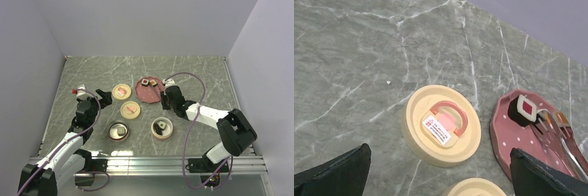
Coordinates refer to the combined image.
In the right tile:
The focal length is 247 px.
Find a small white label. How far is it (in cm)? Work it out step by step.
Pixel: (438, 127)
Opposite edges: (426, 118), (447, 140)
Apparent size = sqrt((447 - 426)^2 + (140 - 118)^2) = 30 px
True size ≈ 4.0 cm
Depth = focal length * true size / apparent size = 247 * 4.0 / 30 = 32.9 cm
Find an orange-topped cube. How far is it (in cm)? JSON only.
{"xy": [560, 120], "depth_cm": 46.2}
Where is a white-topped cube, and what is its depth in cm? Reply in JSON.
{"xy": [524, 110], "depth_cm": 40.6}
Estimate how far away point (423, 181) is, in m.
0.303
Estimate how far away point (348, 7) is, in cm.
35.6
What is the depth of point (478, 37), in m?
0.485
